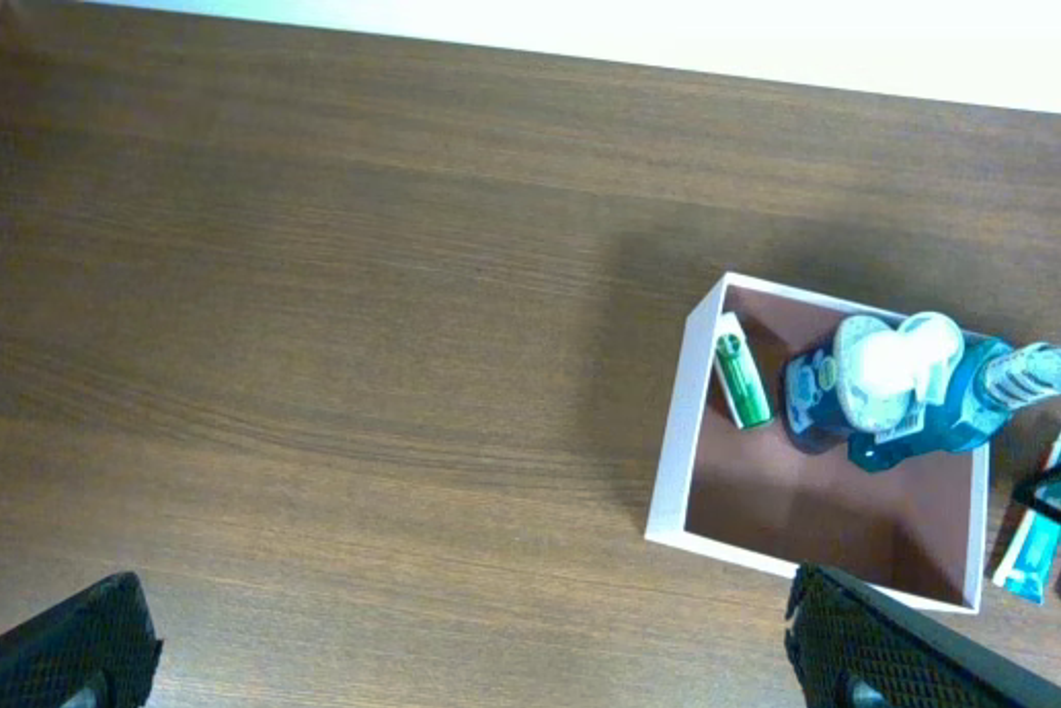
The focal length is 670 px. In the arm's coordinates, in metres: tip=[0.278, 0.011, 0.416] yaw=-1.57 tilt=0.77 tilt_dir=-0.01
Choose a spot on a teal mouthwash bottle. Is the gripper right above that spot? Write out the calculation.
Teal mouthwash bottle: pixel (1004, 378)
Where the gripper would land: (478, 589)
Gap right in the picture ≈ 0.301 m
Gap up in the picture ≈ 0.118 m
Picture right, in the arm's axes = (cos(yaw), sin(yaw)) = (cos(-1.57), sin(-1.57)) = (0.001, -1.000)
Picture up, in the arm's axes = (-sin(yaw), cos(yaw)) = (1.000, 0.001)
Move = gap right · picture right + gap up · picture up = 0.301 · (0.001, -1.000) + 0.118 · (1.000, 0.001) = (0.118, -0.301) m
New position = tip + move = (0.278, 0.011) + (0.118, -0.301) = (0.396, -0.290) m
Length of the move = √(0.118² + (-0.301)²) = 0.323 m
Lined up (within 0.02 m)? 0.323 ≥ 0.02, so no
